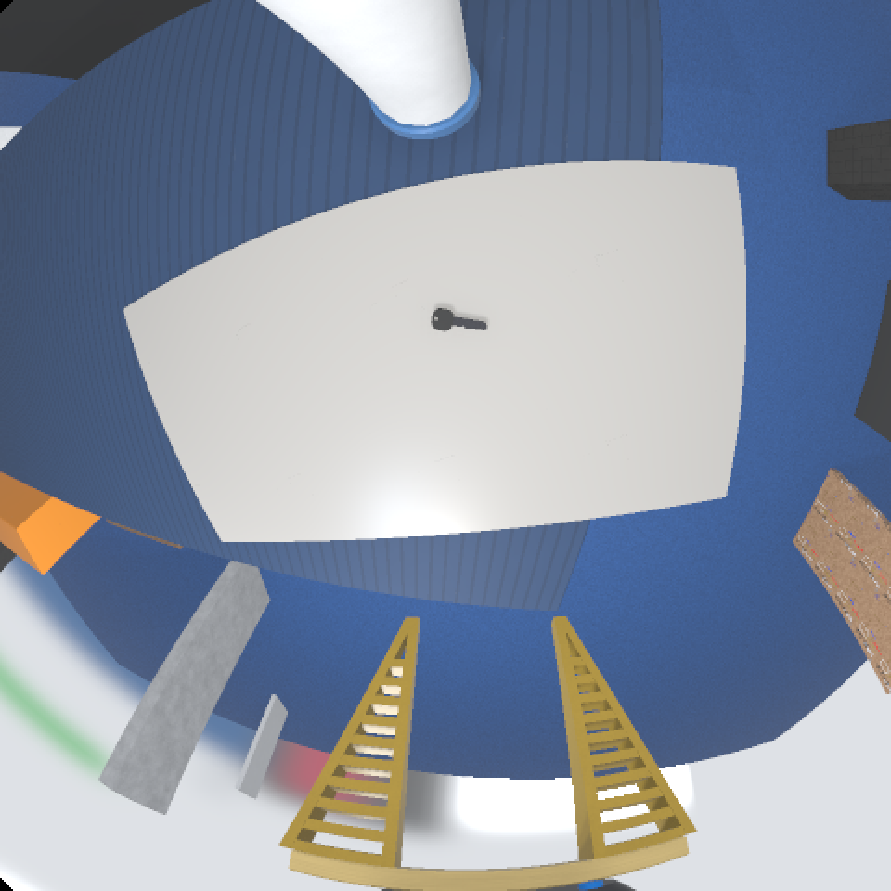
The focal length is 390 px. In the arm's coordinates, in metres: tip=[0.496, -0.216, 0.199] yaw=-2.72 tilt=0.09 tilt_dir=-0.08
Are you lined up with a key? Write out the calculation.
Key: at (450, 322)
Spot straight below the gripper: (494, 379)
Gap right in the image ≈ -0.040 m
Gap up in the image ≈ 0.052 m
Image right, in the arm's axes = (cos(yaw), sin(yaw)) = (cos(-2.72), sin(-2.72)) = (-0.912, -0.409)
Image up, in the arm's axes = (-sin(yaw), cos(yaw)) = (0.409, -0.912)
Move = gap right * image right + gap up * image up = -0.040 * (-0.912, -0.409) + 0.052 * (0.409, -0.912) = (0.058, -0.031) m
Goal = tip + move = (0.496, -0.216) + (0.058, -0.031) = (0.554, -0.247) m
Distance to move = sqrt(0.058^2 + (-0.031)^2) = 0.066 m
Lined up (within 0.02 m)? 0.066 >= 0.02, so no
